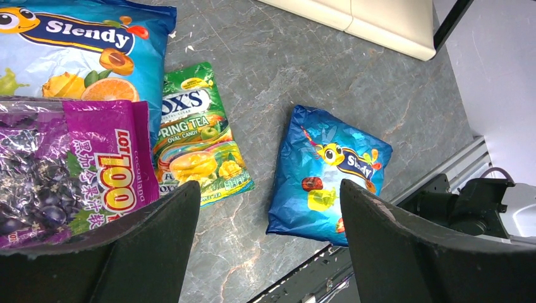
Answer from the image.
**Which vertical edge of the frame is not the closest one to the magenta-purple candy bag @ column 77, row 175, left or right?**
Right

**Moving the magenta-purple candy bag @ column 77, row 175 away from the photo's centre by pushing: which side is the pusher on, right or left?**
Right

